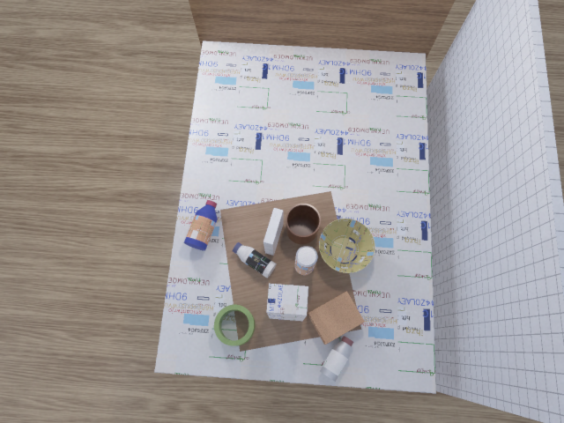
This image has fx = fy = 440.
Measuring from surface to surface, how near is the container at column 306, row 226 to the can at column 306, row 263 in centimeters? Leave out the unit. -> 3.2
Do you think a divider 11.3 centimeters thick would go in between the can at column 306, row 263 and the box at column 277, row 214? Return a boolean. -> false
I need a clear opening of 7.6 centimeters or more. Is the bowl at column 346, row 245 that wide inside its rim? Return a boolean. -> true
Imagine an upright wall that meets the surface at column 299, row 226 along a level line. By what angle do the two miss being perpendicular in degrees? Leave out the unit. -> 0
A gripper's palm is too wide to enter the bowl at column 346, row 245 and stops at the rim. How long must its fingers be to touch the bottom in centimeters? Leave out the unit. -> 6.1
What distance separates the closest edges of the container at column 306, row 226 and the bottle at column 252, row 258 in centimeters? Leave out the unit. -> 8.0
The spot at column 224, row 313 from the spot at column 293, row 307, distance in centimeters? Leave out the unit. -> 23.9
